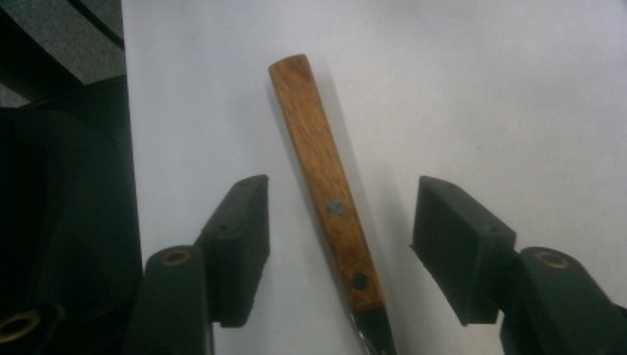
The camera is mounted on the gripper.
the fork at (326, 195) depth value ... 12 cm.
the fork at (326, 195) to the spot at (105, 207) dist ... 15 cm.
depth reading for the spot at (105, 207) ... 19 cm.
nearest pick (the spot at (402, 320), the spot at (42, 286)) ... The spot at (402, 320).
